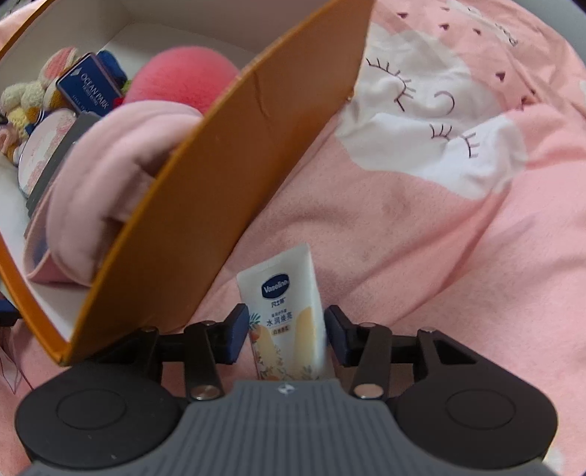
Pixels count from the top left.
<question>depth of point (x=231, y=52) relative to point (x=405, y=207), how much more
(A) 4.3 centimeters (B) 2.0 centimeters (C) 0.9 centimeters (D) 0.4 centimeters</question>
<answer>A</answer>
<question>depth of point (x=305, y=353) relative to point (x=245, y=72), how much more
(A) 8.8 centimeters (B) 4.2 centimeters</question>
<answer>B</answer>
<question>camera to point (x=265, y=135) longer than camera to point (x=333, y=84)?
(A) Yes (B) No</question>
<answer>B</answer>
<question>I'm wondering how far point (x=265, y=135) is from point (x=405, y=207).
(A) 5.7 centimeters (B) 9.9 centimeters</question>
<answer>B</answer>
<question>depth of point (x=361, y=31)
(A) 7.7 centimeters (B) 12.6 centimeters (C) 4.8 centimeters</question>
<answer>B</answer>
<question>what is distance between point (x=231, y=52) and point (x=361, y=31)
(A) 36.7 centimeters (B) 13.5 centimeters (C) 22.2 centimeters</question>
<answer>B</answer>
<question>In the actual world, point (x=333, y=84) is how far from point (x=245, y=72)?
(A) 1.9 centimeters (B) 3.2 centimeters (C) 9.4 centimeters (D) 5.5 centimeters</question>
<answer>C</answer>
